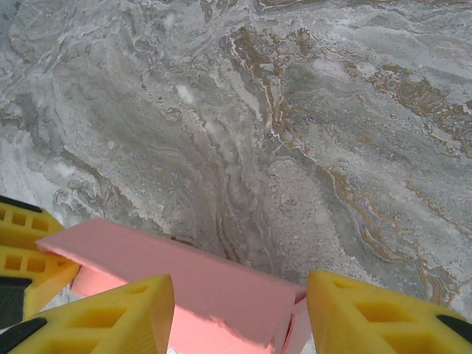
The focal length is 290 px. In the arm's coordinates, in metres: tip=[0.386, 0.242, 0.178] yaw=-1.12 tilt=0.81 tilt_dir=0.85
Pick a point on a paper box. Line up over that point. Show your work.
Paper box: pixel (234, 309)
Going straight down, the gripper lands at: (285, 277)
Offset right in the picture ≈ -0.020 m
Offset up in the picture ≈ -0.013 m
Picture right, in the arm's axes = (cos(yaw), sin(yaw)) = (cos(-1.12), sin(-1.12)) = (0.436, -0.900)
Picture up, in the arm's axes = (-sin(yaw), cos(yaw)) = (0.900, 0.436)
Move = offset right * picture right + offset up * picture up = -0.020 * (0.436, -0.900) + (-0.013) * (0.900, 0.436) = (-0.020, 0.012) m
Goal = tip + move = (0.386, 0.242) + (-0.020, 0.012) = (0.366, 0.254) m
Distance to move = sqrt((-0.020)^2 + 0.012^2) = 0.023 m
Already lined up (within 0.02 m)? 0.023 >= 0.02, so no
